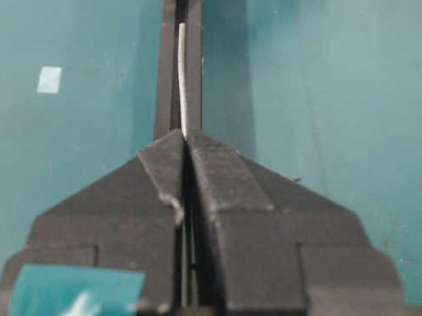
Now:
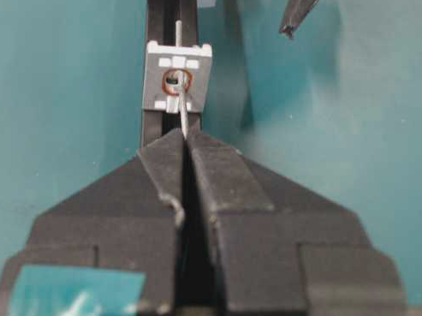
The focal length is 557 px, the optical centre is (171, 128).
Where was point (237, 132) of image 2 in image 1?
[235, 23]
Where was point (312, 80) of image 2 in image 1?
out of view
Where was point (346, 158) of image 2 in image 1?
[314, 38]
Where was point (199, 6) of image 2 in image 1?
out of view
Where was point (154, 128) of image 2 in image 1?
[170, 5]
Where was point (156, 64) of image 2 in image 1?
out of view
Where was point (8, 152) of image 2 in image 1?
[76, 39]
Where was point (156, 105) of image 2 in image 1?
out of view
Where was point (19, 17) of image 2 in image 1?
out of view
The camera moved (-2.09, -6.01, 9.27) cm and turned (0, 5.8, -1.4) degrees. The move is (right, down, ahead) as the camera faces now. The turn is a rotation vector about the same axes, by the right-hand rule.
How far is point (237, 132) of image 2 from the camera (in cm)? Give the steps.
In image 1: (235, 23)
Lens distortion: small
Without the rotation = (235, 23) rotated by (0, -5.8, 1.4) degrees = (181, 25)
Parallax in y = 25 - 132 = -107 px
Pixels from centre = 25 - 128 = -103 px
Depth = (focal length * move down - pixels from centre * move ahead) / parallax = (557 * (-6.01) - (-103) * 9.27) / (-107) = (-3347.57 - (-954.81)) / (-107) = -2392.76 / (-107) = 22.4 cm
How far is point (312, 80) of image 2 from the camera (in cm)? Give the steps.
In image 1: out of view, so can't triangulate
Depth: about 24.6 cm
